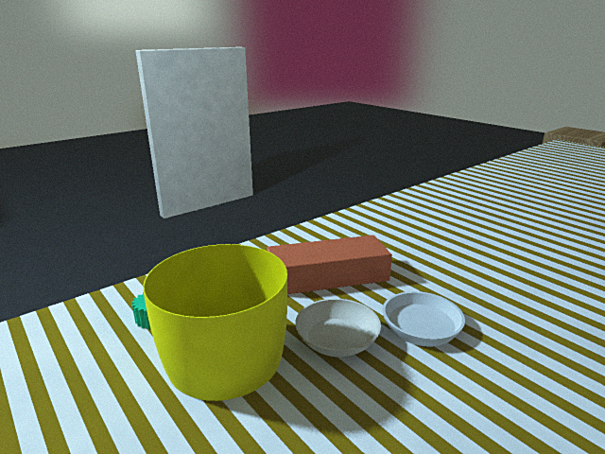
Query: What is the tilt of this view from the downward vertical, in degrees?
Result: 66°
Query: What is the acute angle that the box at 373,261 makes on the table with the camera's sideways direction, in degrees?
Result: 13°
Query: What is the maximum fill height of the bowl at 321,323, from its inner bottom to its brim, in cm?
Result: 1.7cm
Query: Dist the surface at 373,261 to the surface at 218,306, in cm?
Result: 19.1cm
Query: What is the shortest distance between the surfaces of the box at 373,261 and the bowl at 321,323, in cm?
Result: 5.2cm
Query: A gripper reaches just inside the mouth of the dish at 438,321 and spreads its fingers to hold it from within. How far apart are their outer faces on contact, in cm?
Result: 7.8cm
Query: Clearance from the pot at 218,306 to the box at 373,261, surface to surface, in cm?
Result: 5.4cm
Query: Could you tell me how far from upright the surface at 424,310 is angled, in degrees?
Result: 89°
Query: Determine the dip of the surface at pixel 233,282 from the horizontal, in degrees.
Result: 86°
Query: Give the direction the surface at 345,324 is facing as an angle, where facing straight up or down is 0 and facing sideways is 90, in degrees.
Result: 1°
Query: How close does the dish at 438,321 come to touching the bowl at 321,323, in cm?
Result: 1.2cm
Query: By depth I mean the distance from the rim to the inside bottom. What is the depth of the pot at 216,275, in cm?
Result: 8.8cm
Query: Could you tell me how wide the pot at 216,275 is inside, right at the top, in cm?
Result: 12.1cm
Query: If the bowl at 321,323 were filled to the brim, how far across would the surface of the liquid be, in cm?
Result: 8.0cm
